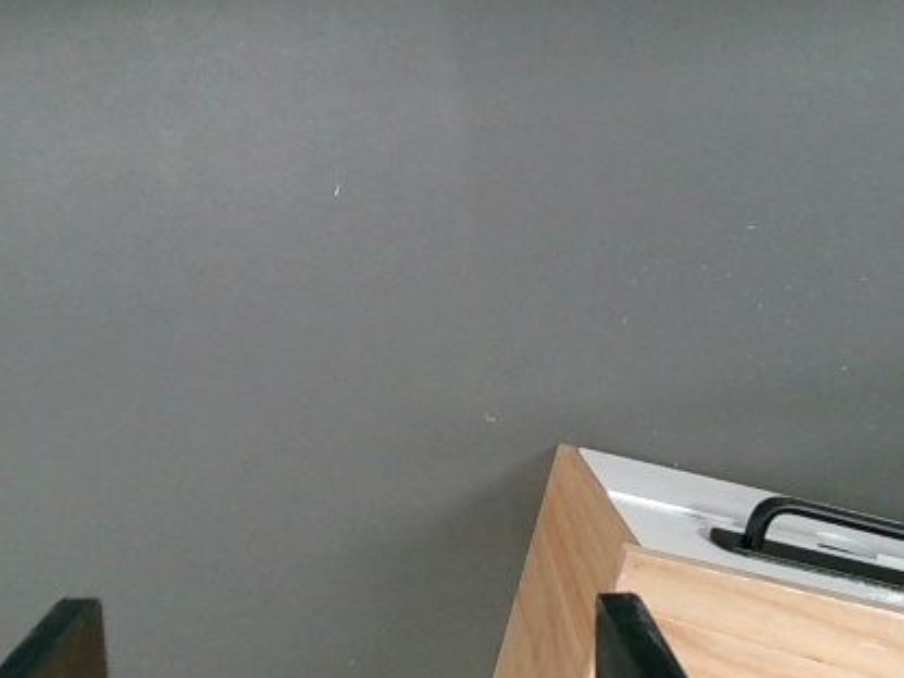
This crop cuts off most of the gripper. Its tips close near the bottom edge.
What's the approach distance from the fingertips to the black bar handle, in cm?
Roughly 32.0 cm
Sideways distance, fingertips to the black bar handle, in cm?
Right: 22.7 cm
